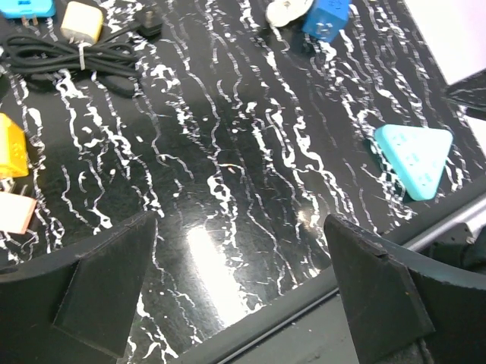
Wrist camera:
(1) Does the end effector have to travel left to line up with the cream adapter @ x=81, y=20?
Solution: yes
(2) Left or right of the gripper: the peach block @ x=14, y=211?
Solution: Left, judging by the image.
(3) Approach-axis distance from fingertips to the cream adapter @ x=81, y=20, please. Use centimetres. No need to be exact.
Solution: Roughly 35 centimetres ahead of the tips.
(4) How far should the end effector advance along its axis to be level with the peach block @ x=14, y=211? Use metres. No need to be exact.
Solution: The peach block @ x=14, y=211: 0.11 metres.
